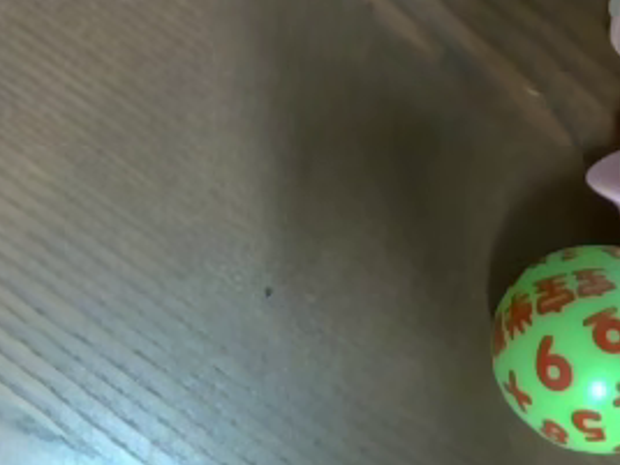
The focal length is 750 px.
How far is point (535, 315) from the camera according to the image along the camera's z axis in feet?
0.71

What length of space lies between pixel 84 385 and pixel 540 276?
15.6 centimetres

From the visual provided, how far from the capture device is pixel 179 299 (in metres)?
0.26

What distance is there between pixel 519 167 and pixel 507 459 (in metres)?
0.11

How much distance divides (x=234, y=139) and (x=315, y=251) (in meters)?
0.05

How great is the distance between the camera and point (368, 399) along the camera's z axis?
0.26 meters

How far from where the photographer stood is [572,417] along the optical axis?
0.690 feet

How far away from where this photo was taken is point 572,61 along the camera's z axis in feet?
0.90

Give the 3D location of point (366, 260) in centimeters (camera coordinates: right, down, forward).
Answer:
(2.1, 1.0, 26.6)

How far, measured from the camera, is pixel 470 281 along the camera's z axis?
26.7cm

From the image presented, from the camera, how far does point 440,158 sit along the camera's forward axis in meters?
0.27

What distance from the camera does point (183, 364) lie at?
262 mm

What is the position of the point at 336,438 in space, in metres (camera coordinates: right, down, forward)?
(0.010, 0.073, 0.262)

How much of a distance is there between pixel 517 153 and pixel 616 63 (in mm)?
52

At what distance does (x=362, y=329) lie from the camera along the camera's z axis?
265mm

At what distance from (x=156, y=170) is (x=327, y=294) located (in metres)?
0.07

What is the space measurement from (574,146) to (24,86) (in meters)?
0.20

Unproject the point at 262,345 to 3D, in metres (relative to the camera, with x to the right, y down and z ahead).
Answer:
(-0.016, 0.040, 0.263)
